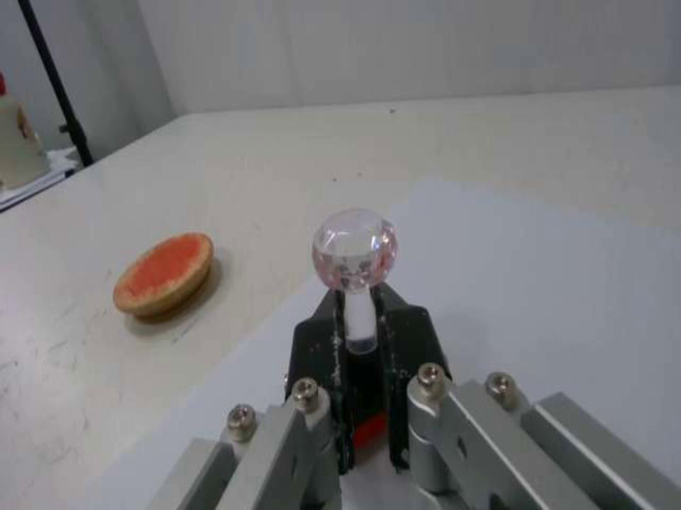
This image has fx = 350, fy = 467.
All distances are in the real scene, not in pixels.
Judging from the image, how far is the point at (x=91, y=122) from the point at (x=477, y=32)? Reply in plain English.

Estimated: 1.009 m.

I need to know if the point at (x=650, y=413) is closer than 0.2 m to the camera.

Yes.

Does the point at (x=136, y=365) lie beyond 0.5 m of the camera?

No.

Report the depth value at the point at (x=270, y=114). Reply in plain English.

0.531 m, roughly.

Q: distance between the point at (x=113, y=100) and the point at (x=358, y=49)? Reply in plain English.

About 0.825 m apart.

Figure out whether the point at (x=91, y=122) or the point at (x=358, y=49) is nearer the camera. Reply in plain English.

The point at (x=358, y=49) is in front.

